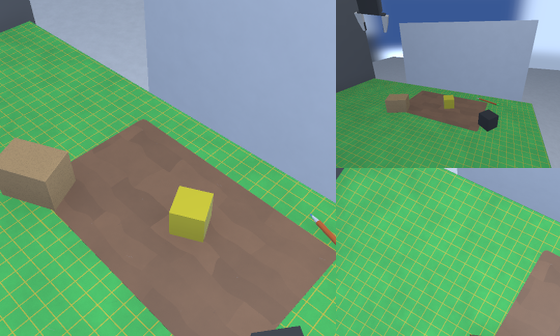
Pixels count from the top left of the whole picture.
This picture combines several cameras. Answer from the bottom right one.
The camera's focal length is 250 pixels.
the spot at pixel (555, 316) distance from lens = 41.5 cm
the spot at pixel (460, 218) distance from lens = 46.9 cm
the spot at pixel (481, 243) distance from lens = 45.4 cm
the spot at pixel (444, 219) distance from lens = 47.1 cm
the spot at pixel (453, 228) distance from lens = 46.5 cm
